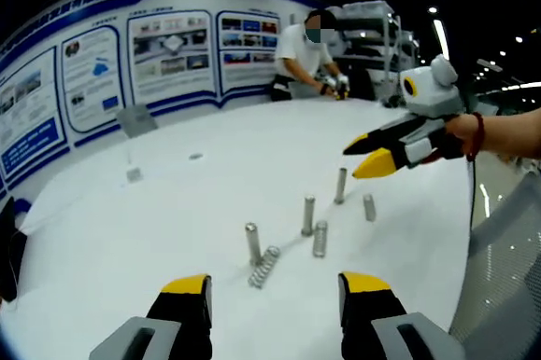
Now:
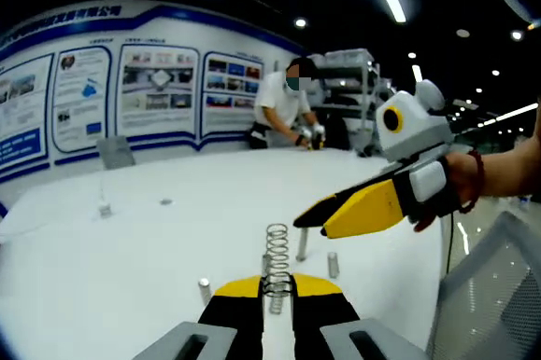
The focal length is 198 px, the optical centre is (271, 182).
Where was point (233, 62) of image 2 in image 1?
[247, 19]
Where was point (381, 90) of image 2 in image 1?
[403, 42]
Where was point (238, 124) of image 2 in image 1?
[259, 78]
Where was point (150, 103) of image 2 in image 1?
[166, 69]
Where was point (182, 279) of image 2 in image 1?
[221, 228]
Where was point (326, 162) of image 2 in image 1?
[352, 112]
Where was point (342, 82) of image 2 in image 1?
[362, 34]
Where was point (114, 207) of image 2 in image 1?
[143, 170]
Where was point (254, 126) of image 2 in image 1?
[276, 78]
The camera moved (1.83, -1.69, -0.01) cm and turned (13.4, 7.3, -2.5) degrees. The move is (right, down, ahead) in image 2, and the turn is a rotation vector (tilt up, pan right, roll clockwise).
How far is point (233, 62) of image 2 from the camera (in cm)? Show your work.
Match in image 1: (247, 19)
Lens distortion: too large to triangulate
Depth ≈ 226.3 cm
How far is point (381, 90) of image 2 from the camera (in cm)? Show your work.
Match in image 1: (403, 42)
Lens distortion: too large to triangulate
Depth ≈ 286.7 cm
